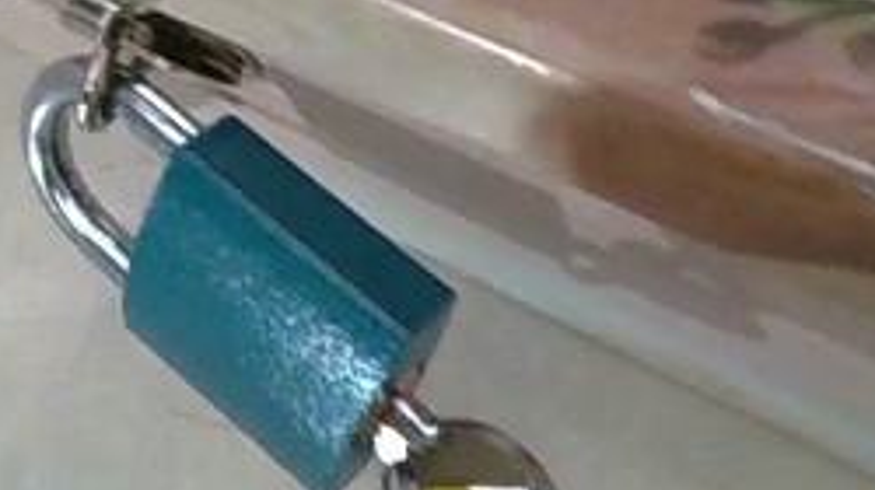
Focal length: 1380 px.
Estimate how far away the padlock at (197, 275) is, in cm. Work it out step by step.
True size ≈ 1.7 cm
Edges: (145, 341), (290, 161)
Size in the image = √((290 − 145)² + (341 − 161)²) = 231 px
Depth = focal length × true size / size in the image = 1380 × 1.7 / 231 = 10.2 cm
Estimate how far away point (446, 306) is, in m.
0.095
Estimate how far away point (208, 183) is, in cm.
9.8
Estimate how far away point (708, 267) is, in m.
0.093
